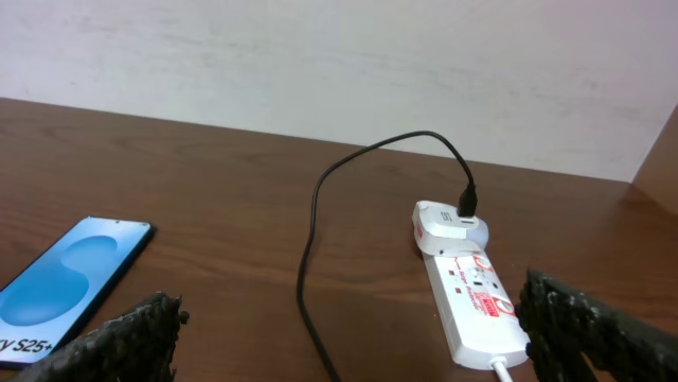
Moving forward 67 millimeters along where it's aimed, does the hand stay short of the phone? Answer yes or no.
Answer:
yes
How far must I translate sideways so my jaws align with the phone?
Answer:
224 millimeters to the left
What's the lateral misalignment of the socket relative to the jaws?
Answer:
123 millimeters to the right
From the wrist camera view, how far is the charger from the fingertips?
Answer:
~294 millimeters
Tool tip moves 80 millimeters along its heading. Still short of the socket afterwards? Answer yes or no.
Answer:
yes
